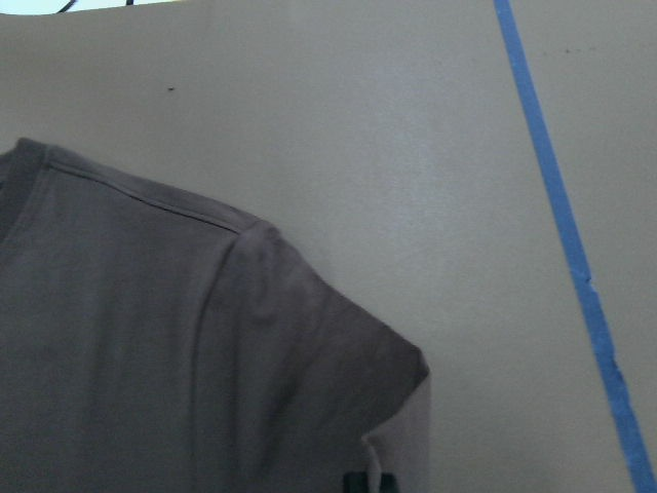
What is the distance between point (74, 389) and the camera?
227mm

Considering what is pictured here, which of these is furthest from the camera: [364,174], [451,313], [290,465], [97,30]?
[97,30]

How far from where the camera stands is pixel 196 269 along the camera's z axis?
0.812 feet

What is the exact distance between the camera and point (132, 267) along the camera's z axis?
0.25m

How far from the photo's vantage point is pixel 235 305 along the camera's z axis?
23.9cm

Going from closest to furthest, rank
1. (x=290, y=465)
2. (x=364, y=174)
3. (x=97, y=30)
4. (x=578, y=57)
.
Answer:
(x=290, y=465)
(x=364, y=174)
(x=578, y=57)
(x=97, y=30)

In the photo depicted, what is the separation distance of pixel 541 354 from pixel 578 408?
27 mm

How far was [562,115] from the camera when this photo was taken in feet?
0.90

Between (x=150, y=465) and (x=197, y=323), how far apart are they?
66 mm

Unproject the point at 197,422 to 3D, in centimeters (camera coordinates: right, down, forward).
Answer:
(-6.1, 8.1, 21.7)

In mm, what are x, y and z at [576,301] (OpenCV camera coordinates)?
(120, 28, 231)

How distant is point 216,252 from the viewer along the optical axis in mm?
250

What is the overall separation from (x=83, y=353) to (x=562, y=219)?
0.25m

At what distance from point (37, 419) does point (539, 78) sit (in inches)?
12.88

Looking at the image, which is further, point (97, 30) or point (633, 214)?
point (97, 30)

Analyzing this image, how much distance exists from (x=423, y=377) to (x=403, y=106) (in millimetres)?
158

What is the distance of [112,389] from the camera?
22.6 centimetres

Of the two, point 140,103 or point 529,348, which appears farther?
point 140,103

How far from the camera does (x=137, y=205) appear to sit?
26.5 cm

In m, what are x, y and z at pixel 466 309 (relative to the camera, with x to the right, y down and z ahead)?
(0.067, 0.032, 0.232)

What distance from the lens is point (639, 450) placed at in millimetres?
203

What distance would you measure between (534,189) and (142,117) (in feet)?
0.77

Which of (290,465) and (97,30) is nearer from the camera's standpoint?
(290,465)
